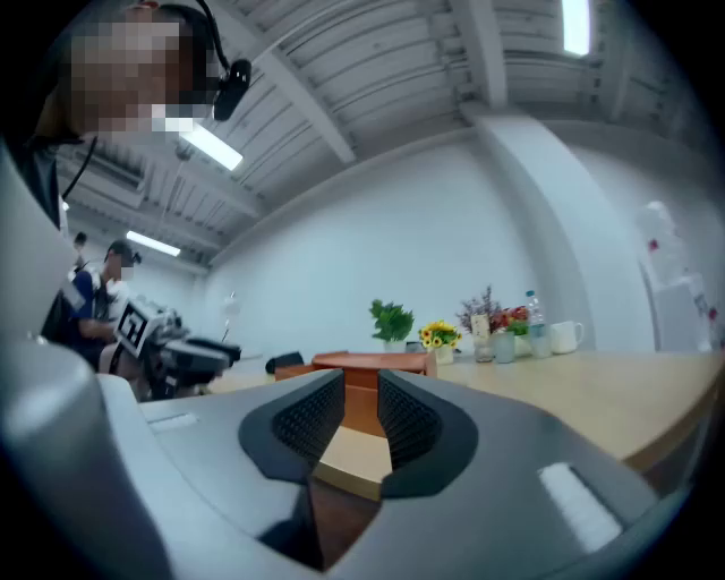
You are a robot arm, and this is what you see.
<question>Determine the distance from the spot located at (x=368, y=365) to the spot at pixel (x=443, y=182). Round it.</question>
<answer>Roughly 1.5 meters.</answer>
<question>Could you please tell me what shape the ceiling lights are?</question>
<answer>Long, narrow rectangles</answer>
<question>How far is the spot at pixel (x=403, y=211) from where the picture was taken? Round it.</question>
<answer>Roughly 1.4 meters.</answer>
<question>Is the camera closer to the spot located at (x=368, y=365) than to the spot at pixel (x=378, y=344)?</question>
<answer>Yes.</answer>
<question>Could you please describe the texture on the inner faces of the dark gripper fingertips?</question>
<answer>A fine grid of small raised bumps</answer>
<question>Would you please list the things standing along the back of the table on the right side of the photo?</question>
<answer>There are potted or arranged plants and flowers, a clear bottle with a blue cap, some cups or glasses, and a white mug or pitcher with a handle.</answer>
